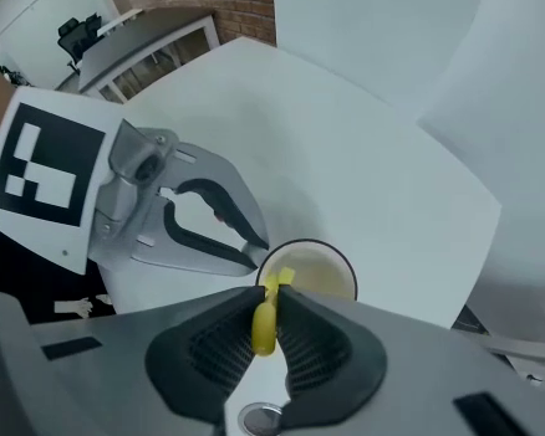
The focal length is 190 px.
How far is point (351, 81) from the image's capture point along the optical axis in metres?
0.32

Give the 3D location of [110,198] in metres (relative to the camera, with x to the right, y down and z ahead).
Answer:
(-0.094, -0.009, 0.089)

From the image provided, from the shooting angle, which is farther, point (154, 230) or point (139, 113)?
point (139, 113)

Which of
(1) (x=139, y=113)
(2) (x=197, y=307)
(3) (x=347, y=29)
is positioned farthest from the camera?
(1) (x=139, y=113)

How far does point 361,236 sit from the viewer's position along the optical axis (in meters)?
0.24

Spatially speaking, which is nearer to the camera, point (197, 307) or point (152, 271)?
point (197, 307)

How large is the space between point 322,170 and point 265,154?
9.3 cm

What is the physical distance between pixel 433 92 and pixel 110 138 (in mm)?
423

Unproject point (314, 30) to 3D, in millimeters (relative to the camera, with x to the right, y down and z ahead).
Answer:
(92, -400, 282)

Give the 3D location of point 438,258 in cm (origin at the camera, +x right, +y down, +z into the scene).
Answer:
(23.6, 6.6, 21.9)

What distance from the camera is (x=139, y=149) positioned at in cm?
8.5

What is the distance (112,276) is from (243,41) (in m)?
0.66

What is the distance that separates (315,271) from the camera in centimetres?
15.8

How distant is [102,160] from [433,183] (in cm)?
39.2

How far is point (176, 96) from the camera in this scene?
349 millimetres

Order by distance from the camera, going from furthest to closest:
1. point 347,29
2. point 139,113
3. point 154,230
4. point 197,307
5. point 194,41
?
point 194,41
point 139,113
point 347,29
point 154,230
point 197,307

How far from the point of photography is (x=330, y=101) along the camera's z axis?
1.008 ft

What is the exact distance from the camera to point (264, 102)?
0.32 meters

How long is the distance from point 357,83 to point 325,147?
200mm

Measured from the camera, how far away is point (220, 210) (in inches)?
6.78

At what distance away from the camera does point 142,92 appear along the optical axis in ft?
1.22

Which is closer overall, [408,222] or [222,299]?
[222,299]

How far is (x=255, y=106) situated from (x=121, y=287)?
391 millimetres
